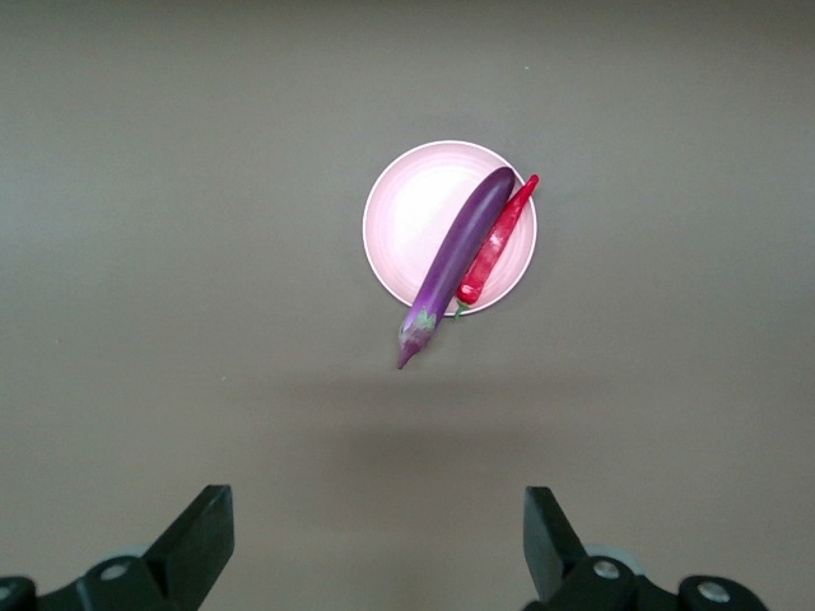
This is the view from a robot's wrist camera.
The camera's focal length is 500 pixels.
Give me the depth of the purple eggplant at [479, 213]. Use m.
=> Roughly 0.52 meters.
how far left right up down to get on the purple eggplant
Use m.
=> 0.08 meters right and 0.13 meters up.
